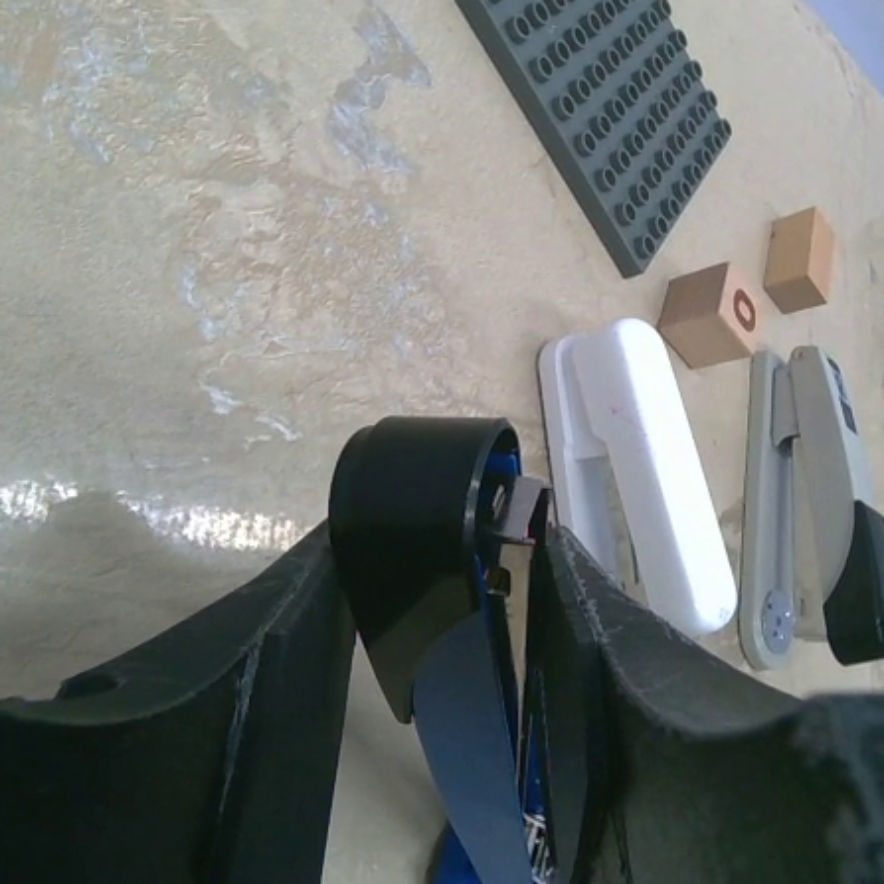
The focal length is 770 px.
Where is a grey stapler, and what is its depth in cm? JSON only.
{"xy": [819, 566], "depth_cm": 33.0}
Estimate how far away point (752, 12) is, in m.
0.461
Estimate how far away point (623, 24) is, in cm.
33.4
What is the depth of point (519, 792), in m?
0.156
